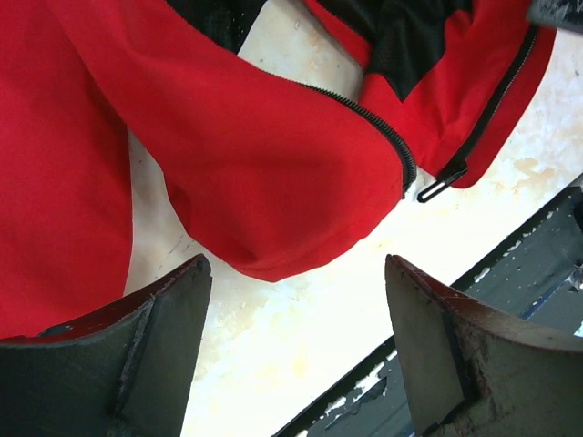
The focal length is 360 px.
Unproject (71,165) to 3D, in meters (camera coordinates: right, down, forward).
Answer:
(-0.104, -0.025, 0.163)

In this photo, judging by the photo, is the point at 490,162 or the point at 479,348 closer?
the point at 479,348

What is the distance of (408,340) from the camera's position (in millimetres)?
116

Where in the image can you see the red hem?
(264, 172)

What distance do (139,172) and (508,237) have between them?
28.9 centimetres

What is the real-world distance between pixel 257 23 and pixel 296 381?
0.23 metres

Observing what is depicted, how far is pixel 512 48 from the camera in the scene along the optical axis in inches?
8.41

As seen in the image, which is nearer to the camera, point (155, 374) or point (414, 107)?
point (155, 374)

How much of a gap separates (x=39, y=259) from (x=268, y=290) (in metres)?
0.12

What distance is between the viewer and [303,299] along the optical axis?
0.761 feet

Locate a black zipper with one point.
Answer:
(385,131)

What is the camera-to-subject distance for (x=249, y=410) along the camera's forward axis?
0.22 metres

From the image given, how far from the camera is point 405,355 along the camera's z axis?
11.8 centimetres

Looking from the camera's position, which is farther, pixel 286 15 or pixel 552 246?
pixel 552 246

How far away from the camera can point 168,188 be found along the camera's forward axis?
191mm

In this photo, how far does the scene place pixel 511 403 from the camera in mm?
60

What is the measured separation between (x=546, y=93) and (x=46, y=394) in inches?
15.20

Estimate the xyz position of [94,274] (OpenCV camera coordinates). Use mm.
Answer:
(-98, 27, 172)

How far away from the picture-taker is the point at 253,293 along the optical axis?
220mm
